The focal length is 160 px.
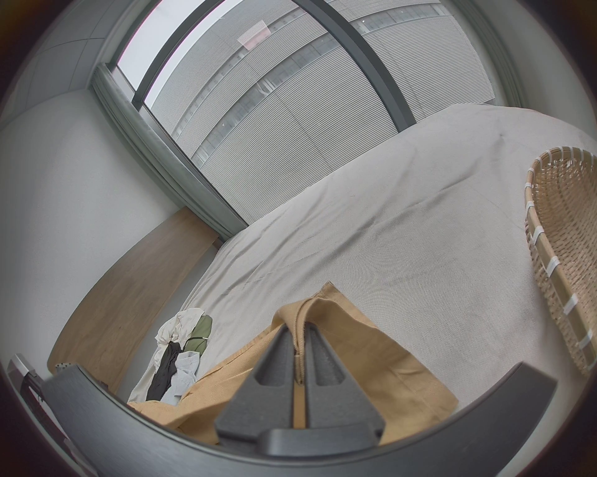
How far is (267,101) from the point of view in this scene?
81.0 cm

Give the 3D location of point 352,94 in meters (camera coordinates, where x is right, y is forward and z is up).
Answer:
(0.330, 0.734, 0.874)

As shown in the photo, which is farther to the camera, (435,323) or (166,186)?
(166,186)

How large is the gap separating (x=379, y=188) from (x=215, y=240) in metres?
1.283

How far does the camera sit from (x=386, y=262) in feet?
0.771

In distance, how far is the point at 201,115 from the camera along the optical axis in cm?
86.3

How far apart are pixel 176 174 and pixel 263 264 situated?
106.8 centimetres

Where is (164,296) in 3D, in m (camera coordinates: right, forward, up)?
(-0.793, 0.759, -0.339)

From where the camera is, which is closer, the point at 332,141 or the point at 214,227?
the point at 332,141

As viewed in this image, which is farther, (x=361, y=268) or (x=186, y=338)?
(x=186, y=338)

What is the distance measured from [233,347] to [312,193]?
0.725 meters

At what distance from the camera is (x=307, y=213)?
624 millimetres

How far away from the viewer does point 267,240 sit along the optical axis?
679 mm

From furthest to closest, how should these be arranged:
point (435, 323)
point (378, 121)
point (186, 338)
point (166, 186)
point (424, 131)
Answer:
point (166, 186) > point (378, 121) > point (424, 131) > point (186, 338) > point (435, 323)

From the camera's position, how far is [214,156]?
104.6 cm

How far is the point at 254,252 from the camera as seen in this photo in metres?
0.675

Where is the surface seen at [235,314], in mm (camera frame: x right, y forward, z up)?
(-172, 406, -209)

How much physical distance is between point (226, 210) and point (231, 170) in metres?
0.316

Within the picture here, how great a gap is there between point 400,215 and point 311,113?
913 millimetres

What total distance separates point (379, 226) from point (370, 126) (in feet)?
2.960

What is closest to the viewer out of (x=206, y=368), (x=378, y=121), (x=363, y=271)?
(x=363, y=271)

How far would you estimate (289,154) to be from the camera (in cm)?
98.8

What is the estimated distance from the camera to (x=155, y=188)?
3.432 ft
